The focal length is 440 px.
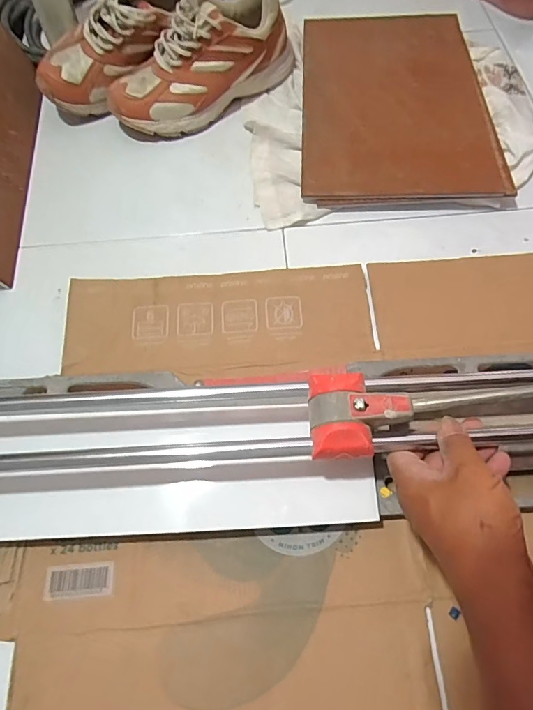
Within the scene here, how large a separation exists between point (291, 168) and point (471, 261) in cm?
26.3

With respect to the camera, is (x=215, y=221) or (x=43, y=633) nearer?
(x=43, y=633)

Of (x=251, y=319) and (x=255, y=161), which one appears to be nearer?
(x=251, y=319)

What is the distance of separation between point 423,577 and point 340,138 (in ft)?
1.750

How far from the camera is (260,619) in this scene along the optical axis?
36.9 centimetres

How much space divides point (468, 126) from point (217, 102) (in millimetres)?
350

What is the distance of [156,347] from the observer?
489 mm

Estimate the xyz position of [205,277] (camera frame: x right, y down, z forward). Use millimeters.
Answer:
(-70, -90, 518)

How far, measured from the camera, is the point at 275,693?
1.134ft

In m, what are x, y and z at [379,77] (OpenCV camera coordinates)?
(0.165, -0.404, 0.629)

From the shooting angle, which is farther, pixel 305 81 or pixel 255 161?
pixel 305 81

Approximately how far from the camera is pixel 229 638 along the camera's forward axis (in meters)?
0.366

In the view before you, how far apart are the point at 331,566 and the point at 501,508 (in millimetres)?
172

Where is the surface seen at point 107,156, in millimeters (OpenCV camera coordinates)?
(-223, -281, 636)

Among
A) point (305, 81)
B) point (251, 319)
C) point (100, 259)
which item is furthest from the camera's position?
point (305, 81)

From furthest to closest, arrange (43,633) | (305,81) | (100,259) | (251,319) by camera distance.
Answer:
(305,81) → (100,259) → (251,319) → (43,633)

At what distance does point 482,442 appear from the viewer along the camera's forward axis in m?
0.346

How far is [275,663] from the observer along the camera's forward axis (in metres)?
0.355

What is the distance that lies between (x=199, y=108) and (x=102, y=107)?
0.153 metres

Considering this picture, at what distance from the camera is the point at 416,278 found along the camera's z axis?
50.7cm

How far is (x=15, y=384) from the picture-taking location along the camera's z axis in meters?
0.461

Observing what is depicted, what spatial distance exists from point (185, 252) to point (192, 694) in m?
0.455

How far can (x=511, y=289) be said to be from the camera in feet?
1.629
